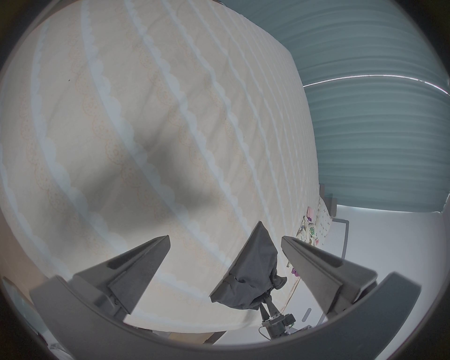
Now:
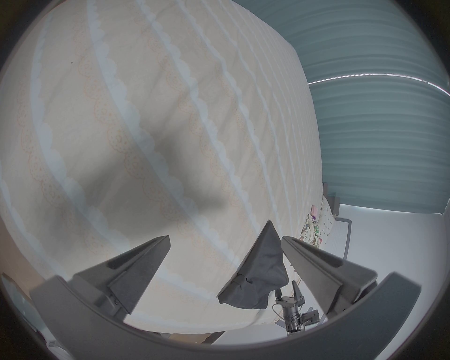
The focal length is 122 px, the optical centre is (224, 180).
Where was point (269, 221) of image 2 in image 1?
[259, 222]
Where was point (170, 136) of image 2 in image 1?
[161, 148]
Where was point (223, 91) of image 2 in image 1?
[211, 102]
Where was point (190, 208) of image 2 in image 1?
[181, 213]
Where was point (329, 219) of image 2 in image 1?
[326, 220]
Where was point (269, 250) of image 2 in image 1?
[260, 251]
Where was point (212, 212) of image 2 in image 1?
[202, 216]
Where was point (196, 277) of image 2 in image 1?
[188, 276]
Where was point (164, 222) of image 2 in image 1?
[157, 225]
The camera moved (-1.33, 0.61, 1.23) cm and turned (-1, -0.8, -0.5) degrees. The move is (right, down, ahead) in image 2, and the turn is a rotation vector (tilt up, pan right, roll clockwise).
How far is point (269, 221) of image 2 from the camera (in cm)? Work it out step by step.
Match in image 1: (259, 222)
Lens distortion: small
Without the rotation = (259, 222) rotated by (1, 0.8, 0.5) degrees = (260, 220)
Shift in x = 260 - 269 = -9 px, too small to triangulate
Depth ≈ 25.7 cm
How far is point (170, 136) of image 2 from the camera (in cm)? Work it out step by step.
Match in image 1: (161, 148)
Lens distortion: too large to triangulate
Depth ≈ 11.1 cm
